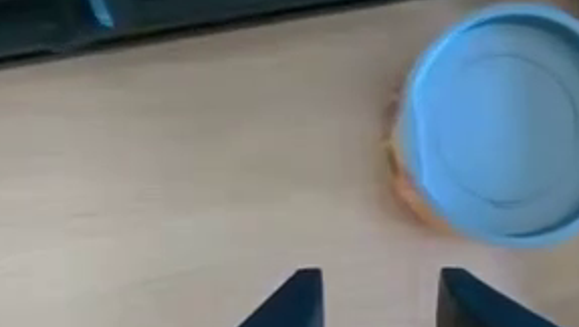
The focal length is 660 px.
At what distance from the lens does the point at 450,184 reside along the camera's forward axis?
17.1 cm

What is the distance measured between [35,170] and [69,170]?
1.0 centimetres

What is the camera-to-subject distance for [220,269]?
199 mm

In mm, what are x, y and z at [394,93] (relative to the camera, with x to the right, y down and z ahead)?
(33, -22, 204)

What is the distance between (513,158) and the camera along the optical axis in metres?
0.175

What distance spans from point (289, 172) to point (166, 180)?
0.037 m

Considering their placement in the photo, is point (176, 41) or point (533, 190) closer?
point (533, 190)

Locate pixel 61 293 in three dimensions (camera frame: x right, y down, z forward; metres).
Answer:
(-0.068, 0.039, 0.198)

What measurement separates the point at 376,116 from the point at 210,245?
0.212 feet

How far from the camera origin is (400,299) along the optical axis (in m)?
0.200

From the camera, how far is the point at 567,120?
0.578 ft

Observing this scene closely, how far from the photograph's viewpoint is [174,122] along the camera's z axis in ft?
0.664

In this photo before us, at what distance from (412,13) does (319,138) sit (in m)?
0.049

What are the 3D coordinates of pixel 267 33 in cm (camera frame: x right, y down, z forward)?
(-0.7, -4.0, 20.5)

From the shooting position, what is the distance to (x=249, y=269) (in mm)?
200

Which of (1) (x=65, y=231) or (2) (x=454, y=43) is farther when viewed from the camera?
(1) (x=65, y=231)

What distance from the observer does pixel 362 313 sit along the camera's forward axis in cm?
20.0

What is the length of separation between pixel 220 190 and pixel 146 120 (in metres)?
0.031

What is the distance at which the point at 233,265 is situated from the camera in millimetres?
200

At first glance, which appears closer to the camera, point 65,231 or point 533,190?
point 533,190

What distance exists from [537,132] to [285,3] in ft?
0.263
